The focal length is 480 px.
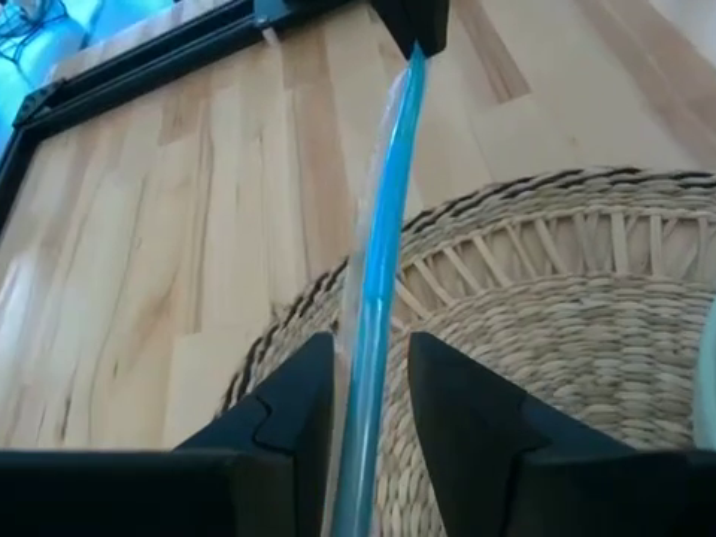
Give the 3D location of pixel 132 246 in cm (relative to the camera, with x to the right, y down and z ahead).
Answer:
(-18.3, -1.7, 37.9)

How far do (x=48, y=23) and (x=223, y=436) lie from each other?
435.7 centimetres

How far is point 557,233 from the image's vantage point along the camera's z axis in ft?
0.848

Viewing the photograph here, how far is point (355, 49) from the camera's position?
1.370 ft

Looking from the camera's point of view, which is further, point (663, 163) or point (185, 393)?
point (185, 393)

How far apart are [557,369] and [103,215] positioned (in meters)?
0.383

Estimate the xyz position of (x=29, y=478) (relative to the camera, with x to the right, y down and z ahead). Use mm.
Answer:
(-24, 15, 33)

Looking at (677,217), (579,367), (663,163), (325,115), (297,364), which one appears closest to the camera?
(297,364)

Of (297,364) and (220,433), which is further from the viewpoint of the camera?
(297,364)

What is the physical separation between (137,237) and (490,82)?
0.958 ft

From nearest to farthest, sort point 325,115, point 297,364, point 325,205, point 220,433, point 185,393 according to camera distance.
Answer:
point 220,433, point 297,364, point 185,393, point 325,205, point 325,115

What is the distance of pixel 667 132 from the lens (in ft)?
0.890

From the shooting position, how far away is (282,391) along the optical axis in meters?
0.074

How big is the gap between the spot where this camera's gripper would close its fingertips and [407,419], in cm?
13.1

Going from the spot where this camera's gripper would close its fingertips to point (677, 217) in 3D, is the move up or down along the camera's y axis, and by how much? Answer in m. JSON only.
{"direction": "up", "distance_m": 0.045}

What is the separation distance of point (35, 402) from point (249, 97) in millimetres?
303

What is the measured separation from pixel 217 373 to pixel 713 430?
0.238 meters

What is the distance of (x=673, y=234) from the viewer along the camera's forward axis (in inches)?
9.38

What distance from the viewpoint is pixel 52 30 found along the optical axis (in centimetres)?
326.5

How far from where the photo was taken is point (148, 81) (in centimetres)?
50.7

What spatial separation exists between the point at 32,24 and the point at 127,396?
4307 millimetres

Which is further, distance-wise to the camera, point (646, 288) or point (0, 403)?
point (0, 403)

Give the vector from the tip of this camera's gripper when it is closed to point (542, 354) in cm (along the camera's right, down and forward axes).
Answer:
(8.0, 1.9, 11.5)

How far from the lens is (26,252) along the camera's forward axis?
0.426m

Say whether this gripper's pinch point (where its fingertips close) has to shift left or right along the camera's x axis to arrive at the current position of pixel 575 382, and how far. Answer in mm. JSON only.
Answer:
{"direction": "right", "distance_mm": 90}

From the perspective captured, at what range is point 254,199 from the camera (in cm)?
35.9

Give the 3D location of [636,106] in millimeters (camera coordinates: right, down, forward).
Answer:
(160, -94, 288)
